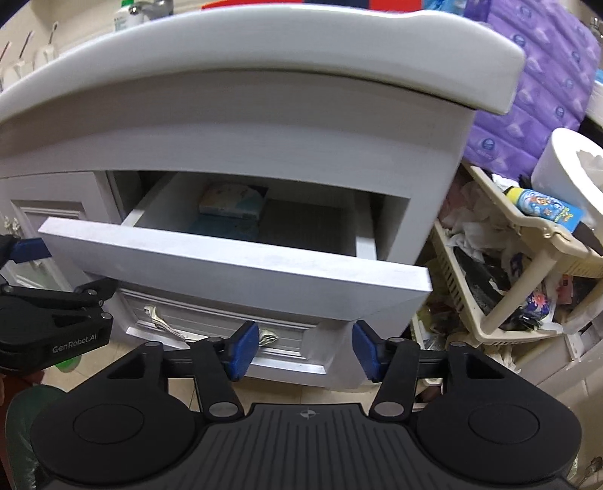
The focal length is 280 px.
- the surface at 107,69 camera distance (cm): 15.0
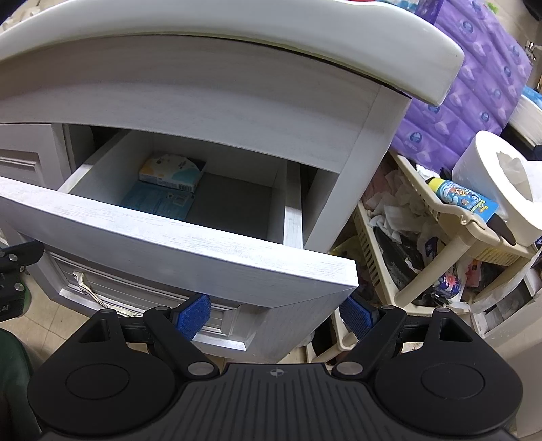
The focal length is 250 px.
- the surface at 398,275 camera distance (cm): 40.6
